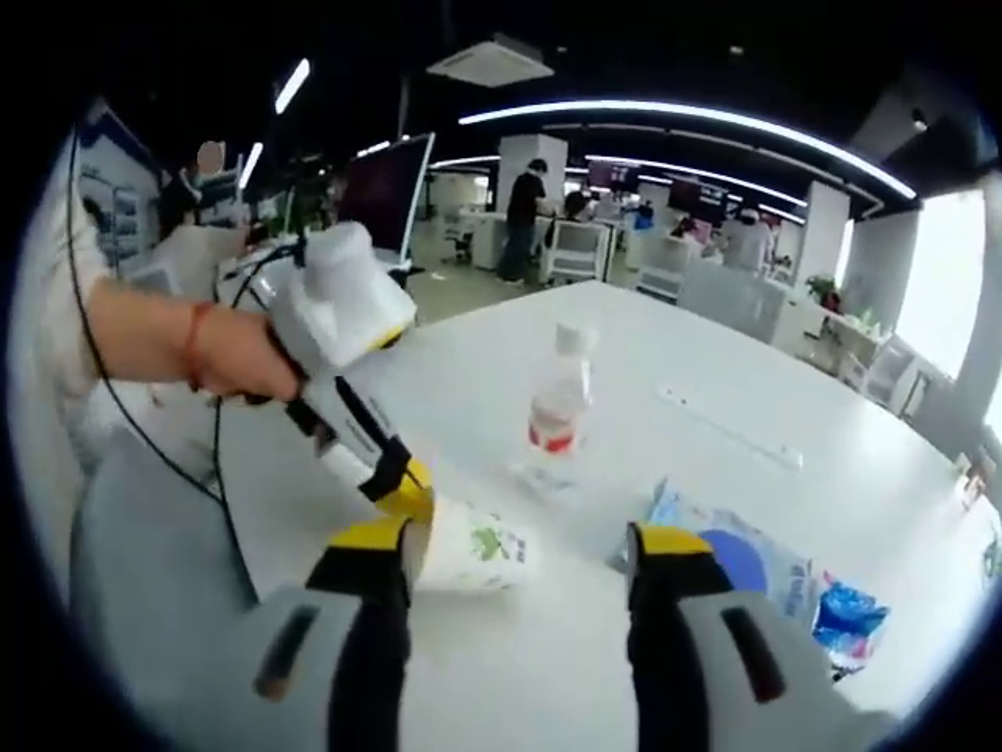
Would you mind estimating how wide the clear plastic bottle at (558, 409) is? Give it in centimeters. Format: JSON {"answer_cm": 4.8}
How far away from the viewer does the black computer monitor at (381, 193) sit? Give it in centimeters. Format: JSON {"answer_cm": 52.5}
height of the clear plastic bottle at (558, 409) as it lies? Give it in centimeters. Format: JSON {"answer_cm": 16.9}
